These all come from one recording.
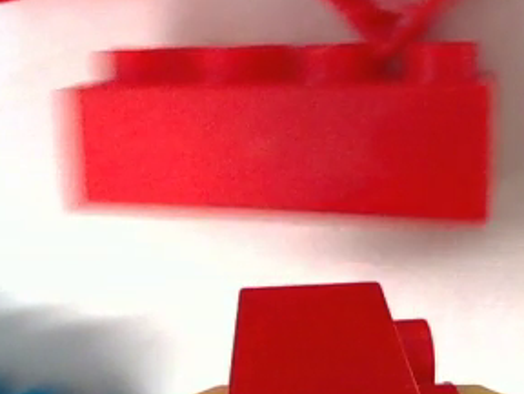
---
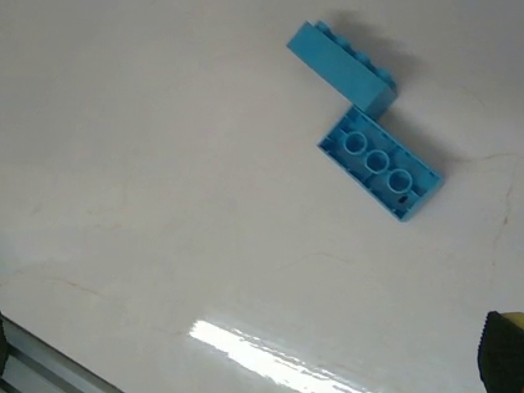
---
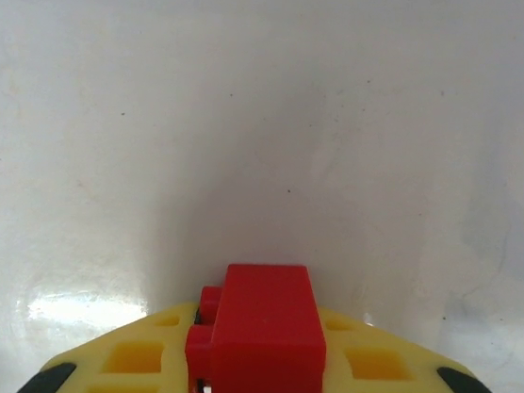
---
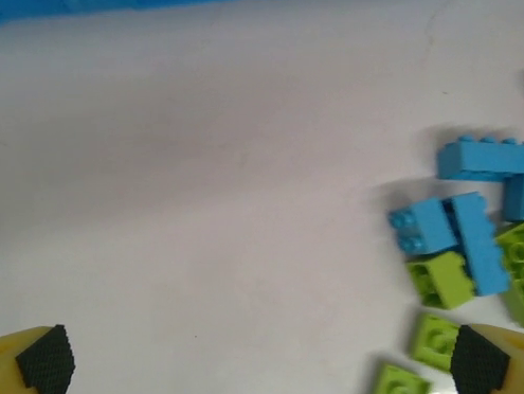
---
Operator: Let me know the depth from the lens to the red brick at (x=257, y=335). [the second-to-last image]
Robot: About 6.1 cm.
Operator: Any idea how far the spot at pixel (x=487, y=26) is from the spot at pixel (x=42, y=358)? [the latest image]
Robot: Around 36.6 cm, point to point.
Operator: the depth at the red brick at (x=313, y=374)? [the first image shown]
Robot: The depth is 7.5 cm.
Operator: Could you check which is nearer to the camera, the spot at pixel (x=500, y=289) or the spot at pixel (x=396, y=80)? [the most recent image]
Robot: The spot at pixel (x=500, y=289) is nearer the lens.
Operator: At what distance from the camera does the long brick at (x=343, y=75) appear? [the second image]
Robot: It's roughly 27.0 cm from the lens.
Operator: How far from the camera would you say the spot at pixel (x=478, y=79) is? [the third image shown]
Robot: Looks like 8.1 cm.
